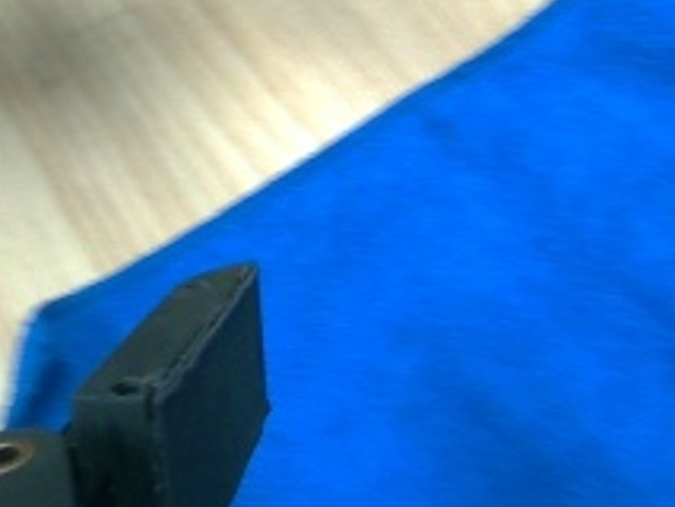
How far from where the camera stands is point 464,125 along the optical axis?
21.5 cm

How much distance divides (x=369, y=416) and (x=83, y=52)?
6.75 inches

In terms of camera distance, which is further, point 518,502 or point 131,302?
point 131,302

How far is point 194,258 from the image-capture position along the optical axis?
0.662ft

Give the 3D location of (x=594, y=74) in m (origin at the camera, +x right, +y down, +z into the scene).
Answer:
(0.085, -0.059, 0.218)

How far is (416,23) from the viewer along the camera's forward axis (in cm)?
24.6

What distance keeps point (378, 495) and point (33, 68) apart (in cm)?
19.2

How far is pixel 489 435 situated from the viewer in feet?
0.532

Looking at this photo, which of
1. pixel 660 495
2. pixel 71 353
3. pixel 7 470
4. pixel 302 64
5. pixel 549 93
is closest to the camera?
pixel 7 470

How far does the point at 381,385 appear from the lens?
0.569ft

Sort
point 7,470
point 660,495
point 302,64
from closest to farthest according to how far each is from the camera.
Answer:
point 7,470
point 660,495
point 302,64

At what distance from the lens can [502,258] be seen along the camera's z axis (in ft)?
0.616

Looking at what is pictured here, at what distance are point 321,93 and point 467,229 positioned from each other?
0.074m

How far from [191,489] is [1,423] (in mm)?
130

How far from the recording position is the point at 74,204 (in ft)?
0.722

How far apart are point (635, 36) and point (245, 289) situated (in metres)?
0.184

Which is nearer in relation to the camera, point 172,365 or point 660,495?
point 172,365

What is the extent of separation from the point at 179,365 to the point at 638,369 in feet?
0.428

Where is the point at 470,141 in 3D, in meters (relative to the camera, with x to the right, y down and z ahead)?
(0.042, -0.035, 0.211)

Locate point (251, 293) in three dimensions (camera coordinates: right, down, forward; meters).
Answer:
(-0.011, 0.005, 0.096)

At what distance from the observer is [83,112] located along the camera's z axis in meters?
0.241

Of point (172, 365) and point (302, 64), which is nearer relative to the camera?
point (172, 365)

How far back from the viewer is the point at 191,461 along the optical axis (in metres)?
0.075
